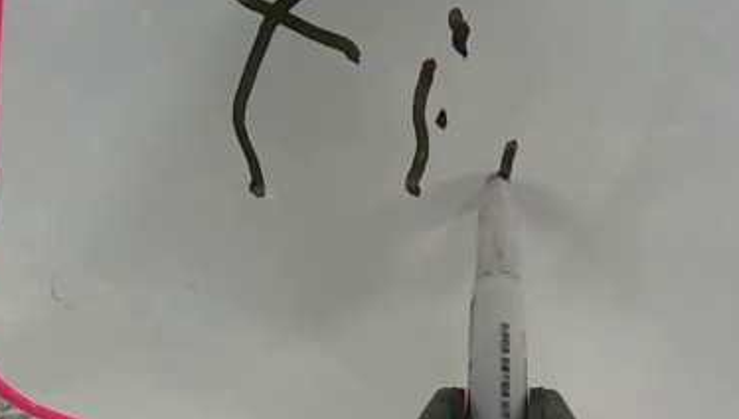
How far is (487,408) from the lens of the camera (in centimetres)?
12.9

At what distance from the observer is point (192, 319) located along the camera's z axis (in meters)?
0.223

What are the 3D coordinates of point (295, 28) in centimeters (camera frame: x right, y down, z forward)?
(-1.3, -3.4, 17.0)

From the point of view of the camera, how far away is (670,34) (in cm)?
15.1

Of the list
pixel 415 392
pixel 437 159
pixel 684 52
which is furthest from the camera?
pixel 415 392

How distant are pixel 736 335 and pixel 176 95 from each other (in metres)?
0.132

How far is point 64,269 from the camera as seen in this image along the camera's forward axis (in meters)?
0.222

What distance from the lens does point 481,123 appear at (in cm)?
17.0

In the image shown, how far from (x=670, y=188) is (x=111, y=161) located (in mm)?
120

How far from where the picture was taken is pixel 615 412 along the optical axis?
0.680ft

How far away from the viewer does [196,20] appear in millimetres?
174

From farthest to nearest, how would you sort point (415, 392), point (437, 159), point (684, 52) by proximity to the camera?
point (415, 392)
point (437, 159)
point (684, 52)

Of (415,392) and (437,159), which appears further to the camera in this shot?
(415,392)

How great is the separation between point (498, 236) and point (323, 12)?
5.3 cm

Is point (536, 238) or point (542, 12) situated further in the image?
point (536, 238)

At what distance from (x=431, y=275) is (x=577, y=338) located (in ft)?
0.124

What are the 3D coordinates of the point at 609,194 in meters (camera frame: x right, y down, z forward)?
(0.050, -0.003, 0.172)

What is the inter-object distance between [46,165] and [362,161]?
72 mm

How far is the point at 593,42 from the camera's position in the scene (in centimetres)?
15.5

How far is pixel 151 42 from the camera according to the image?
17.9 cm

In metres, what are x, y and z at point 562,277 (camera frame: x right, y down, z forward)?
(0.043, 0.015, 0.187)

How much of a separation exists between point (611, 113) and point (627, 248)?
1.27 inches

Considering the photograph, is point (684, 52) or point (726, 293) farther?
point (726, 293)
